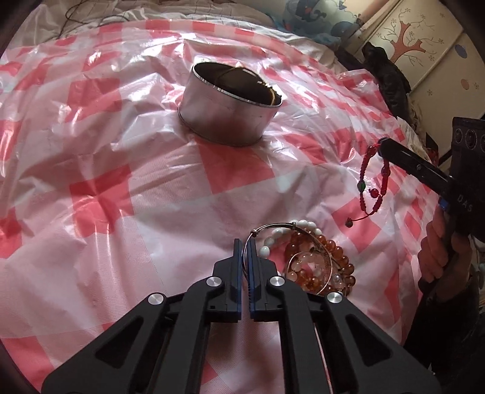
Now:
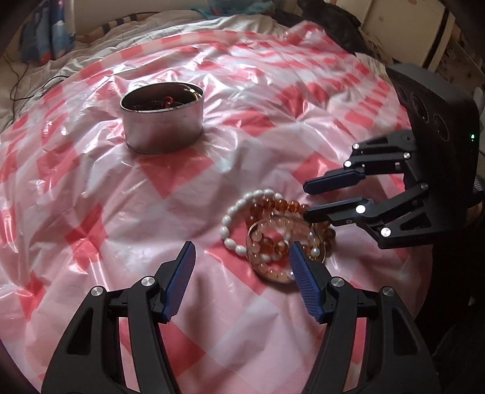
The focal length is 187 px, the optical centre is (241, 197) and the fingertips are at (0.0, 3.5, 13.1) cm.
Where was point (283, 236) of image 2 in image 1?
[314, 272]
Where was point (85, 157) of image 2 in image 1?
[129, 105]
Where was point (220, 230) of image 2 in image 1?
[262, 248]
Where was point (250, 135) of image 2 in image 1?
[310, 162]
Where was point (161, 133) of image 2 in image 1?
[226, 121]
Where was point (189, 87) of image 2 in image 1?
[271, 89]
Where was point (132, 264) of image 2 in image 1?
[157, 257]
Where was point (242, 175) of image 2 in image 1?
[295, 199]
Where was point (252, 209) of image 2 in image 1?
[293, 237]
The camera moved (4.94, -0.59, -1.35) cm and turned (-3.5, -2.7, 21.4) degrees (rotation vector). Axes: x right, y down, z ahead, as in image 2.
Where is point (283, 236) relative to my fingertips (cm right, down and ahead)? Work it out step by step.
Same point in image 1: (314, 272)
Lens distortion: too large to triangulate
Estimated depth ≈ 15.0 cm
Right of the camera = (x - centre x) × depth / focal length = (283 - 241) × 15.0 / 187 = 3.4 cm
Down from the camera = (y - centre y) × depth / focal length = (236 - 197) × 15.0 / 187 = 3.1 cm
From the fingertips = (right, down, depth) - fingertips = (3.4, 3.1, 15.0) - (0.0, 3.5, 13.1) = (3.4, -0.4, 1.9) cm
Is that point where the fingertips would close? no
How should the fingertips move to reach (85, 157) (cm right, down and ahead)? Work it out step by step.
Same point in image 1: (129, 105)
Lens distortion: too large to triangulate
Estimated depth ≈ 14.6 cm
Right of the camera ≈ -16.8 cm
Down from the camera ≈ -4.3 cm
From the fingertips = (right, down, depth) - fingertips = (-16.8, -4.3, 14.6) - (0.0, 3.5, 13.1) = (-16.8, -7.8, 1.5) cm
Is that point where the fingertips would close? no
